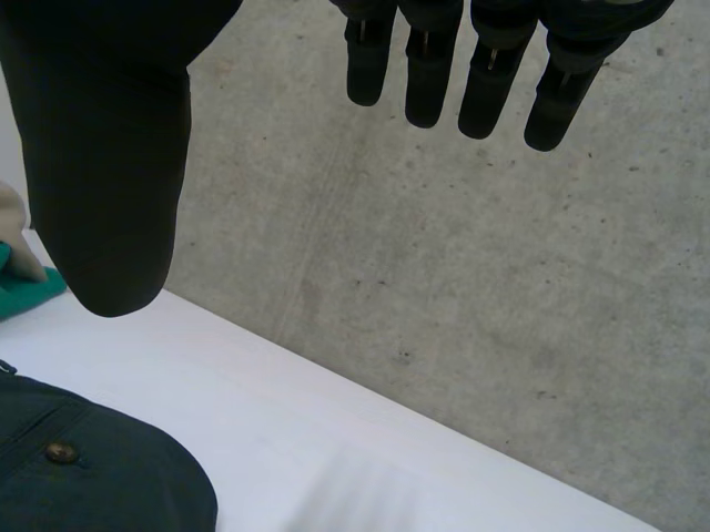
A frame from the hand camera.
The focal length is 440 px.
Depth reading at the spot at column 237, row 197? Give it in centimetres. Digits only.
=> 75.0
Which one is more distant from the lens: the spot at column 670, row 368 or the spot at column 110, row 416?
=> spot at column 670, row 368
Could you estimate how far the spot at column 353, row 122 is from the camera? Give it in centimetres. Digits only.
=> 68.6
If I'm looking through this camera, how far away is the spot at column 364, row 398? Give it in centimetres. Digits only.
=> 66.0
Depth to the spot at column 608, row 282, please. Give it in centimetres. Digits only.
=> 59.8
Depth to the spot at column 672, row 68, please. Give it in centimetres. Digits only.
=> 56.3
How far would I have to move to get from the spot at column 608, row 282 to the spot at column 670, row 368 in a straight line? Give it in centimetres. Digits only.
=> 14.0
